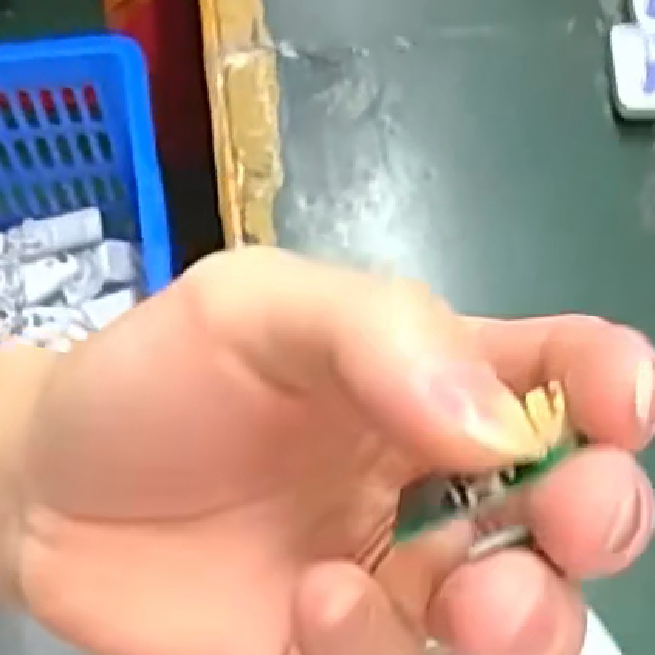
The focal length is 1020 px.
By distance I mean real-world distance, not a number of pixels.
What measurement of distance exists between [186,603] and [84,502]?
0.026 m

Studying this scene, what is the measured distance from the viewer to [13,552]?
0.646ft

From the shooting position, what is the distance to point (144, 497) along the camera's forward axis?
0.587 feet

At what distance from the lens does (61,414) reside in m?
0.180

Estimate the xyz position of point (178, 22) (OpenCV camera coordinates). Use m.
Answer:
(-0.152, -0.310, 1.110)

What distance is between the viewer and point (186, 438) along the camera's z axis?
164mm

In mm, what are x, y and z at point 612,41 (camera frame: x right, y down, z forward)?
(130, -129, 478)

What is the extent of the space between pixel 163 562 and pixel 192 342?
47 mm

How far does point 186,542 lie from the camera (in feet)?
0.600

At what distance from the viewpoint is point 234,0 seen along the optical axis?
506 mm

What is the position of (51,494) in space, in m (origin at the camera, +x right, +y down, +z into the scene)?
(-0.050, 0.031, 0.187)

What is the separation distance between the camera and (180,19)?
1110 millimetres

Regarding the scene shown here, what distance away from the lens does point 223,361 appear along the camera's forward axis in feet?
0.518

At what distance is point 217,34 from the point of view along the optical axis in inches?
19.86
